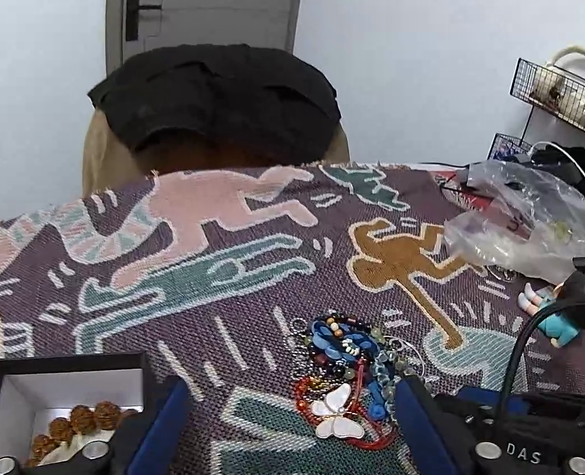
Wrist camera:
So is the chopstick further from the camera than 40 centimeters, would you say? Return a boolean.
I can't find the chopstick in this picture.
Give a pixel on any cloth, and its distance along the optical axis in cm.
(231, 291), 29.3 centimeters
